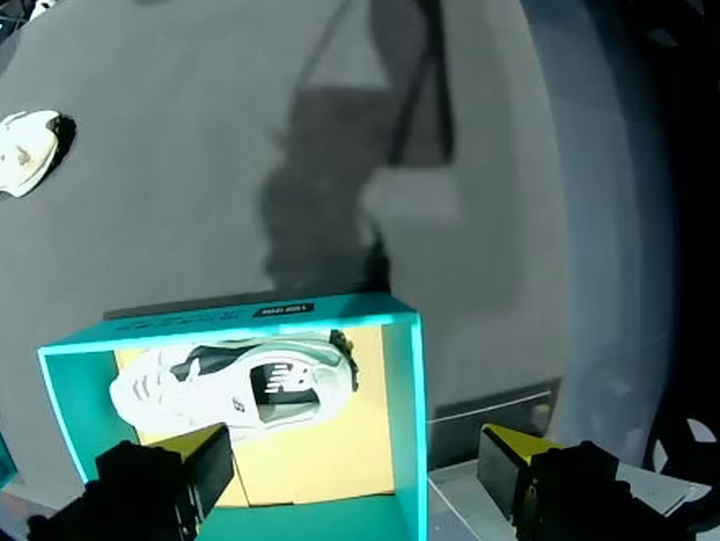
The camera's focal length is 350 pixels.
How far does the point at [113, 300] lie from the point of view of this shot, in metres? 0.360 m
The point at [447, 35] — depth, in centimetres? 38.8 cm
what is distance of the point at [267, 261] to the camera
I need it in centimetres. 38.2 cm
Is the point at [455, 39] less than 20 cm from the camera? nope
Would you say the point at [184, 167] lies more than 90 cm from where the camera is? nope
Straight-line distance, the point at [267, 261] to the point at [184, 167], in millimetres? 158 mm
